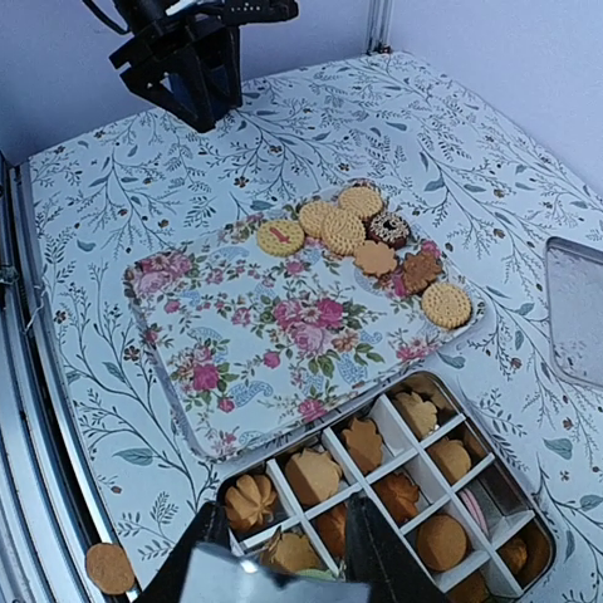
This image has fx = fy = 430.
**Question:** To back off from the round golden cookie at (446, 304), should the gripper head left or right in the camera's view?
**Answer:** Left

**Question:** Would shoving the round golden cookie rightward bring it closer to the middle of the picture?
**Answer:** No

